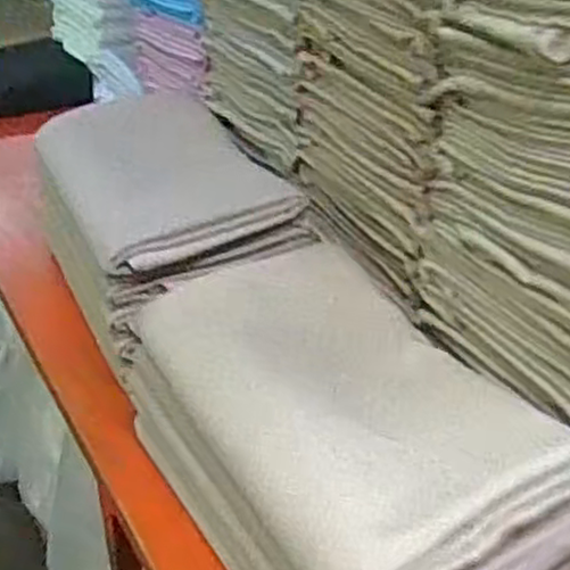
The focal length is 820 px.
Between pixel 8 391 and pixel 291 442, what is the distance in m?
1.08

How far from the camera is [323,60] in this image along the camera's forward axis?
0.92 m

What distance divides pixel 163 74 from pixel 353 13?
0.55m

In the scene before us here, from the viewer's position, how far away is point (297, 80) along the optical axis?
968 mm

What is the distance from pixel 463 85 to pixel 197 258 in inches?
12.98

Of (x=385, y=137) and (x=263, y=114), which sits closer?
(x=385, y=137)

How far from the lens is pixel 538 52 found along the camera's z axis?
596 millimetres

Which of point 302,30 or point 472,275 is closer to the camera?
point 472,275

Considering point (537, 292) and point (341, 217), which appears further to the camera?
point (341, 217)

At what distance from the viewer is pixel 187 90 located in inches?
48.83

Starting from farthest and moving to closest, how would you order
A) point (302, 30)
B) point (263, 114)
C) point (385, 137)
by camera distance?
point (263, 114)
point (302, 30)
point (385, 137)

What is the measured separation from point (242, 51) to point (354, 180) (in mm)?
285

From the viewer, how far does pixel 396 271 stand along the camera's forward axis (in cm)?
86.4

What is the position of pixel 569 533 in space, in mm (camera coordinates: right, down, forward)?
(213, 186, 597)

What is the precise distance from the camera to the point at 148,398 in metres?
0.79

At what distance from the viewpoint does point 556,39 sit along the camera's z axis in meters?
0.58

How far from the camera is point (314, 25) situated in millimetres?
911

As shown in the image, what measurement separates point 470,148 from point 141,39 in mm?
806

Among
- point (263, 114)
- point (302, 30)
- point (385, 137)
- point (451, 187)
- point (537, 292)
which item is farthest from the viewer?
point (263, 114)

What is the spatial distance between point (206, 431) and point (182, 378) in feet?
0.20

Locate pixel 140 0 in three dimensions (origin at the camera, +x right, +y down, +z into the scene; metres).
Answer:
(-0.226, -0.445, 1.323)

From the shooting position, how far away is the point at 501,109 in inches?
25.58

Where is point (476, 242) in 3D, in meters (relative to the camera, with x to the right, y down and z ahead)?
(0.172, -0.037, 0.735)
